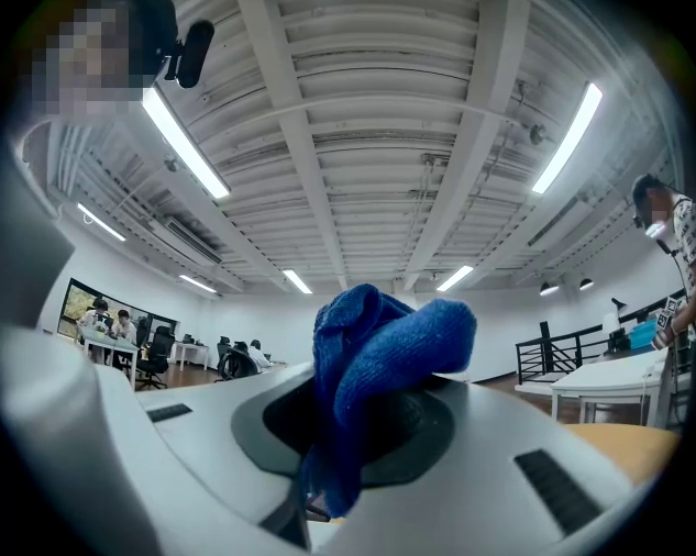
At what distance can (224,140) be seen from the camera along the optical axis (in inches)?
46.70

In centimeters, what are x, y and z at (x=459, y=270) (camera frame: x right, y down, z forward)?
(185.7, -11.5, 247.7)

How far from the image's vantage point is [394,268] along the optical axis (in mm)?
3578

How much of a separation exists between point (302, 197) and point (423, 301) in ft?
10.621

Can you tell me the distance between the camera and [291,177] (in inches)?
67.58

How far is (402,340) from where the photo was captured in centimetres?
6.9

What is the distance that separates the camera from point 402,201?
6.440 feet

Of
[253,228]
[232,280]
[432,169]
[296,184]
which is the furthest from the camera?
[232,280]

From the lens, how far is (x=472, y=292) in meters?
3.538

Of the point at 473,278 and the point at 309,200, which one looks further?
the point at 473,278

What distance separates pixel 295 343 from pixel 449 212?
3.852 metres

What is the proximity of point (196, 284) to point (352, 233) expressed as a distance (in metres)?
4.463

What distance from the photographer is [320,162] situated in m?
1.512

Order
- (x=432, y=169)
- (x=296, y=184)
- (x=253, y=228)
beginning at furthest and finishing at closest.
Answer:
1. (x=253, y=228)
2. (x=296, y=184)
3. (x=432, y=169)

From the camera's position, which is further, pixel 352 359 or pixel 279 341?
pixel 279 341

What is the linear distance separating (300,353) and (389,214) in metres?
3.364

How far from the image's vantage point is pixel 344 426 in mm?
69

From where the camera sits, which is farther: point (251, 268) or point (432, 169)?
point (251, 268)

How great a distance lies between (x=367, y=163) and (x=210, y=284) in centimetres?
533.0

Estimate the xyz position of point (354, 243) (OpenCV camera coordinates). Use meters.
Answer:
(0.114, -0.602, 2.842)

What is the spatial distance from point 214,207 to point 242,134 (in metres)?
1.282

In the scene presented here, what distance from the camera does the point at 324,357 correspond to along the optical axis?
0.254ft

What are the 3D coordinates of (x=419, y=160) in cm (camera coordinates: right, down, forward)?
(75.0, -122.7, 144.5)
